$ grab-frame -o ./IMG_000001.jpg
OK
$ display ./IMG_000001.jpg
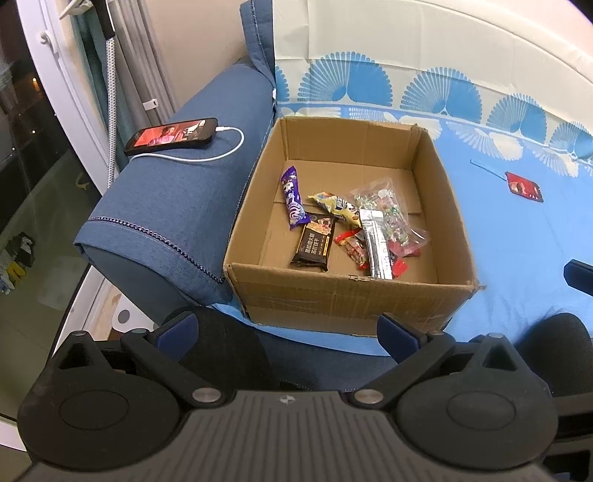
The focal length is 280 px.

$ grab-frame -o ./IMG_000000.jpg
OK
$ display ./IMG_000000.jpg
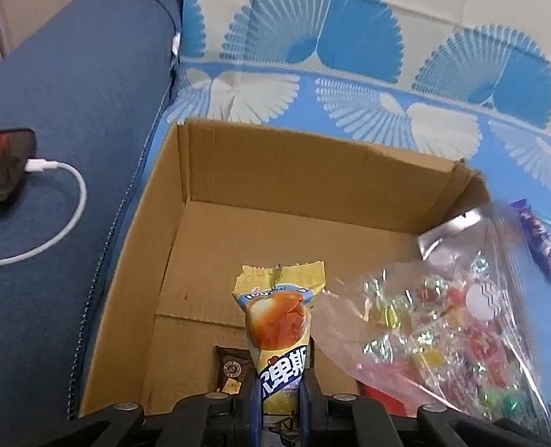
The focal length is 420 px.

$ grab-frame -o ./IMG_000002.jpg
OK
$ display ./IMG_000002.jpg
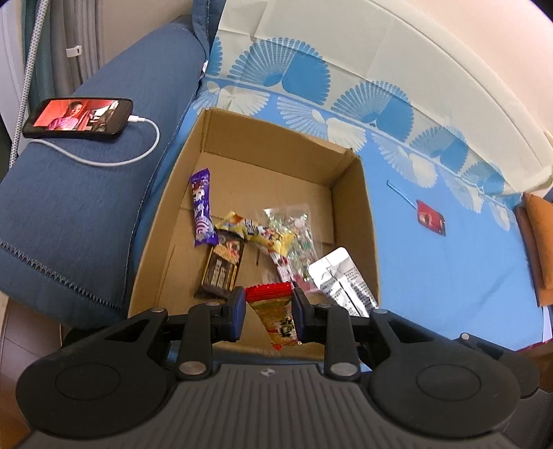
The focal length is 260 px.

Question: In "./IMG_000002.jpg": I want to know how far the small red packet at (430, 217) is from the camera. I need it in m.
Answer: 0.611

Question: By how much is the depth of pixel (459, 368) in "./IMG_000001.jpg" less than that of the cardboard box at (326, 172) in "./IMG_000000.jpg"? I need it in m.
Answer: 0.303

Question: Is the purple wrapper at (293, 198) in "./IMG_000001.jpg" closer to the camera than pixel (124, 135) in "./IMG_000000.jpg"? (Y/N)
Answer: N.

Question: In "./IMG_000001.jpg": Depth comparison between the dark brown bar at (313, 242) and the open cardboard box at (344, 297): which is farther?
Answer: dark brown bar

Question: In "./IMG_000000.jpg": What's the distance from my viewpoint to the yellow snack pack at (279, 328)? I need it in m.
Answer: 0.138

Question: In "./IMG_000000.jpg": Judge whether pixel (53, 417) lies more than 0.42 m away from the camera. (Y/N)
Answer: N.

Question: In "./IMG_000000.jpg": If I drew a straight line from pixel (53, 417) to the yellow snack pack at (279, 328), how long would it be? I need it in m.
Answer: 0.207

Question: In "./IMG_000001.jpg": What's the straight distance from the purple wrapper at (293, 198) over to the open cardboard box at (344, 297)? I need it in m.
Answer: 0.214

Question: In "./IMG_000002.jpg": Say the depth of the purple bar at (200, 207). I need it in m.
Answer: 0.371

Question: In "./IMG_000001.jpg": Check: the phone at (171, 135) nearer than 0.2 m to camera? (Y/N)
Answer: N.

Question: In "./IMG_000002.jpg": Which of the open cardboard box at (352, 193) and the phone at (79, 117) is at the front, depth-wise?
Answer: phone

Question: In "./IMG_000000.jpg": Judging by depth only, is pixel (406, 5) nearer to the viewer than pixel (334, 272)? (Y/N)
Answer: N.

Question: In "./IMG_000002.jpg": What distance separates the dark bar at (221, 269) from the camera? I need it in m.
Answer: 0.342

